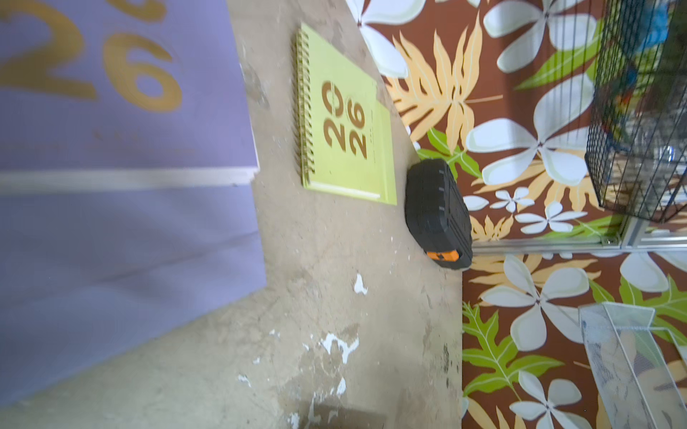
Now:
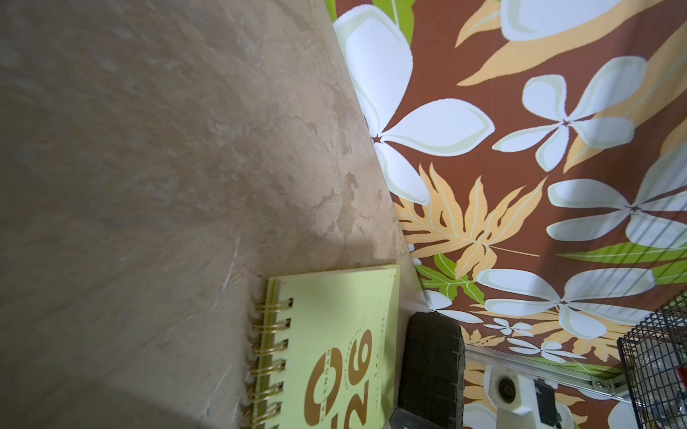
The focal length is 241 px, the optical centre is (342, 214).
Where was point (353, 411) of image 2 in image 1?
[356, 140]
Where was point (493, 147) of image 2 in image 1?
[435, 1]
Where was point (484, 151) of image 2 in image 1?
[431, 6]
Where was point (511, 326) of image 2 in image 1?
[512, 197]
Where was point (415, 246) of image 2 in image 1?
[411, 127]
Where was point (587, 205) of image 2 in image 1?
[515, 26]
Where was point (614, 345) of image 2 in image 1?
hidden
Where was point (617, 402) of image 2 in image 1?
[628, 254]
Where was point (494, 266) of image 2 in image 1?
[474, 124]
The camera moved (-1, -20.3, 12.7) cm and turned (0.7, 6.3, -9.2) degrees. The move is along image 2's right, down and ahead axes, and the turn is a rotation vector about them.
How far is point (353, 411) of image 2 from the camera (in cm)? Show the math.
In image 1: (356, 140)
Lens distortion: small, but non-square pixels can throw off triangulation
Depth ~ 16.3 cm
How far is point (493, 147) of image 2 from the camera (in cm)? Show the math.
In image 1: (435, 1)
Lens distortion: small, but non-square pixels can throw off triangulation
Depth ~ 23.7 cm
